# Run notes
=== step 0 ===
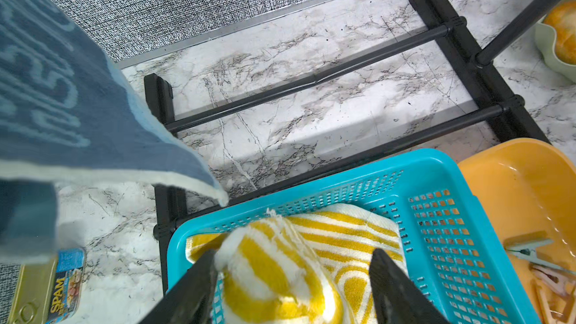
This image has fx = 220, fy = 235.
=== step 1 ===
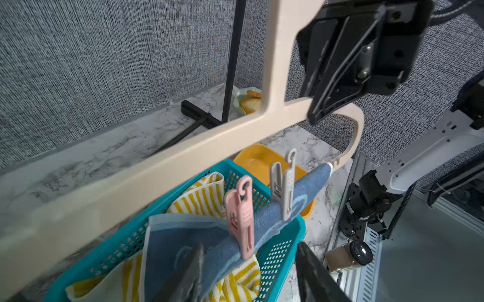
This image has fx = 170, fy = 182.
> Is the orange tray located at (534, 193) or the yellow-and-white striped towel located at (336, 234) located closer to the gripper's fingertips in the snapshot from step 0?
The yellow-and-white striped towel.
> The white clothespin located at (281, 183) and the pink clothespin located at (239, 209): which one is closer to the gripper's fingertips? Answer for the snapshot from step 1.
The pink clothespin.
